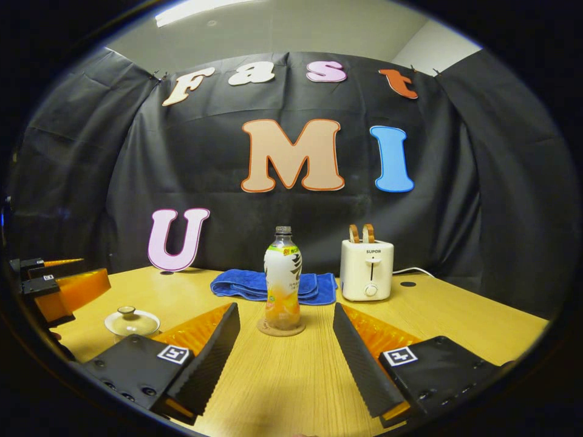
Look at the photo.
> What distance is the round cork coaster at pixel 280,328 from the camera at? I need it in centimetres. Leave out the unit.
28.0
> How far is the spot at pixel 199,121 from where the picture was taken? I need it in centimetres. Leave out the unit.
68.8
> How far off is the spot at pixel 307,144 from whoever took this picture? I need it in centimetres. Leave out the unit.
61.0
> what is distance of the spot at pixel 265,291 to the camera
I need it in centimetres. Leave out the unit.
44.6
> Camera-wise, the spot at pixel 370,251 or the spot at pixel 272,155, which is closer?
spot at pixel 370,251
